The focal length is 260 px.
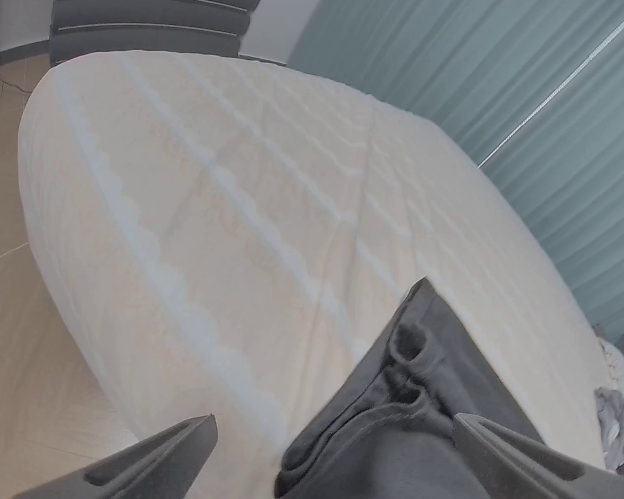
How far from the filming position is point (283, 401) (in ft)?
0.379

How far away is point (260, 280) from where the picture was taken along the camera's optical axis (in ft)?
0.508

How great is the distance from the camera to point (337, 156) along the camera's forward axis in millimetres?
314

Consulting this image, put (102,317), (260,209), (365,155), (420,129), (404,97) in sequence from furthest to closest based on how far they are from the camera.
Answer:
1. (404,97)
2. (420,129)
3. (365,155)
4. (260,209)
5. (102,317)

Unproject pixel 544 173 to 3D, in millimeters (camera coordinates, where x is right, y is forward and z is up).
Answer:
(1282, 1126, 492)

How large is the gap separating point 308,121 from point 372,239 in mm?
208

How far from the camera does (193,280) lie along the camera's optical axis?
13.6 centimetres

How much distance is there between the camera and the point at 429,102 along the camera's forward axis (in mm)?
1437

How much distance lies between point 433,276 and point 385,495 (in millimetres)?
212

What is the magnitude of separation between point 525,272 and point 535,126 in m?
1.200

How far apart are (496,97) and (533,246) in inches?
36.98

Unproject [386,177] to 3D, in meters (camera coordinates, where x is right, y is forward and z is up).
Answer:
(0.101, 0.348, 0.102)

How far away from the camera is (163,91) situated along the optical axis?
0.767 ft

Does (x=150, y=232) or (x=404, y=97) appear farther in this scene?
(x=404, y=97)

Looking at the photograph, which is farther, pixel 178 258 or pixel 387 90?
pixel 387 90

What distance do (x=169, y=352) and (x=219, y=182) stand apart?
12.7cm

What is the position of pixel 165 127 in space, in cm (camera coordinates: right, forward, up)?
(-12.5, 20.2, 10.7)

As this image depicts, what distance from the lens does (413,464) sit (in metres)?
0.116

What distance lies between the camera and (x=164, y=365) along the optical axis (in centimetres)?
10.8

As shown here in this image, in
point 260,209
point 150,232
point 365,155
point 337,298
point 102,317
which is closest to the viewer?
point 102,317

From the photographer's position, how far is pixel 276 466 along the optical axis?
9.5cm

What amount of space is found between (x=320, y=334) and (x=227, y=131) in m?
0.205

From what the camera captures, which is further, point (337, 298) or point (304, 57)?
point (304, 57)
